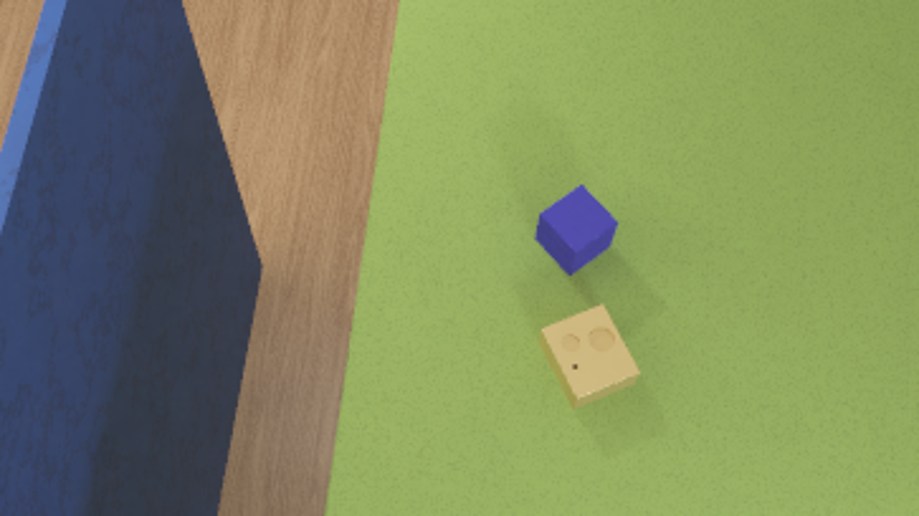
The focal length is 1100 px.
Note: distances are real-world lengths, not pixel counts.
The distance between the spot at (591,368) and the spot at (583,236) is 0.125 m.
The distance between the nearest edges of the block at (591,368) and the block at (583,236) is 0.049 m.
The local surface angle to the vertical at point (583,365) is 88 deg.
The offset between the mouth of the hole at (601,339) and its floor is 0.006 m.
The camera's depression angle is 63 deg.
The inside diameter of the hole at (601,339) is 0.025 m.
